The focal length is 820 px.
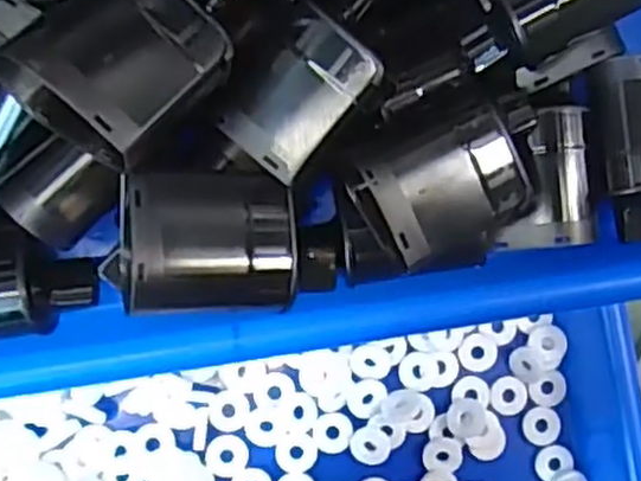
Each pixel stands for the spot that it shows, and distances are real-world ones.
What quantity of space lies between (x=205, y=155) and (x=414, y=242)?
6.3 centimetres

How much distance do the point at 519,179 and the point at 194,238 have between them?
0.086m

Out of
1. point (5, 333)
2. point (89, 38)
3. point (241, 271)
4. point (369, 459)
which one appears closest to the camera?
point (89, 38)

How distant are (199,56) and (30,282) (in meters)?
0.077

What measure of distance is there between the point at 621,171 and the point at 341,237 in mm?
87

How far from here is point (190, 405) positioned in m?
0.277

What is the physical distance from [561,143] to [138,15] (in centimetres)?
12.1

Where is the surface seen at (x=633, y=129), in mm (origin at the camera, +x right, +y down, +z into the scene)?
(95, -33, 239)

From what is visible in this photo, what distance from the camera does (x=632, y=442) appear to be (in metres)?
0.259

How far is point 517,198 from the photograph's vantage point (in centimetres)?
21.9

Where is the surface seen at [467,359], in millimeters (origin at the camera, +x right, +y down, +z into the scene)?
(51, 42, 279)

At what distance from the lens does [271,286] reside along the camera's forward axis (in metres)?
0.218

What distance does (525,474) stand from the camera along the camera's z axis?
0.278 m

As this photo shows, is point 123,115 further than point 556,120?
No

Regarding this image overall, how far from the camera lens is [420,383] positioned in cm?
27.8

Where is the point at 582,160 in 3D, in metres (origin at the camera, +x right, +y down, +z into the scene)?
(0.078, -0.024, 0.238)

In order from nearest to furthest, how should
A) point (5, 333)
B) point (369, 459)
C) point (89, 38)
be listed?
1. point (89, 38)
2. point (5, 333)
3. point (369, 459)

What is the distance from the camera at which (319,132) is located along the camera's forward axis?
221 mm

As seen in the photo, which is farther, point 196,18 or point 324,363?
point 324,363

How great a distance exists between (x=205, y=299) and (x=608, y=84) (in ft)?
0.436

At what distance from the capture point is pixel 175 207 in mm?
214

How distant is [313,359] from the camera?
0.277 meters
